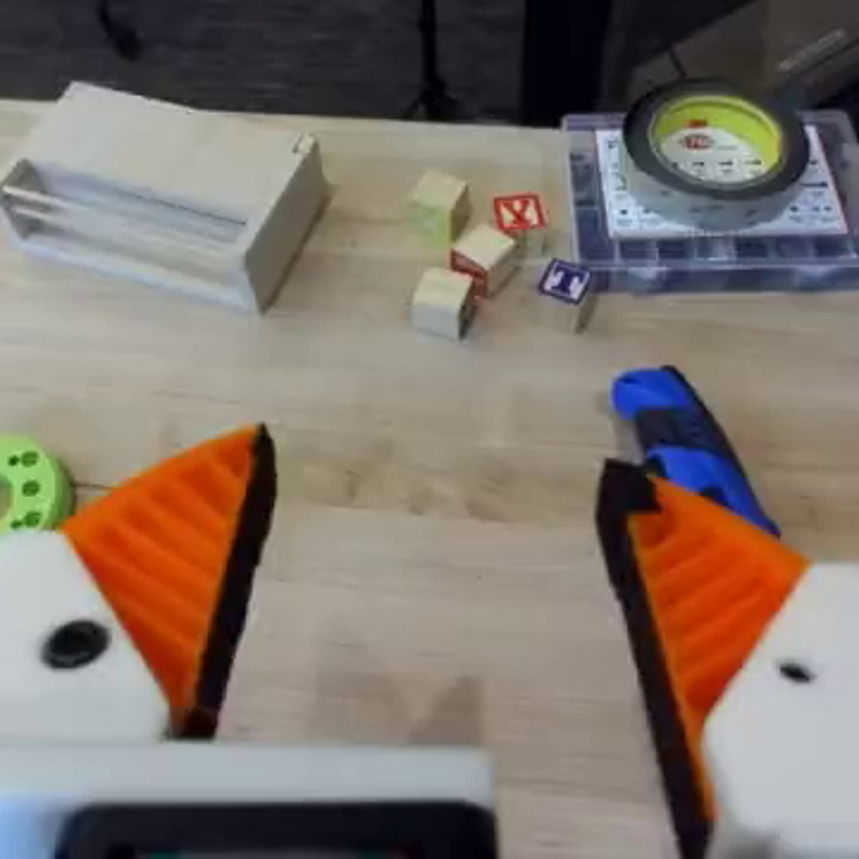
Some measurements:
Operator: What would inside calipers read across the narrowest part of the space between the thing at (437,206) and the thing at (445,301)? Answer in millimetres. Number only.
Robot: 47
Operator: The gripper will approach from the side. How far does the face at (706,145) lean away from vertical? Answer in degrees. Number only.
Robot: 84
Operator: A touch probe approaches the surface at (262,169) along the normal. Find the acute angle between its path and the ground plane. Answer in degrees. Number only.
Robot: 90
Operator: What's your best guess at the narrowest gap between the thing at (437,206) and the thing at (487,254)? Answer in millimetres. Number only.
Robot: 22
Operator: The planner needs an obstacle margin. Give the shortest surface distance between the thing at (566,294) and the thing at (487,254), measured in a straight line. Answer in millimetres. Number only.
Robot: 23
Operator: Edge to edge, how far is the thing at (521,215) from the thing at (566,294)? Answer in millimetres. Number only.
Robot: 29
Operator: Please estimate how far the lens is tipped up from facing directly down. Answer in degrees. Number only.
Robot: 30
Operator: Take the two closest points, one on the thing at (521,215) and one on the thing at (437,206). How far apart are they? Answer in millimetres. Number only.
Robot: 19
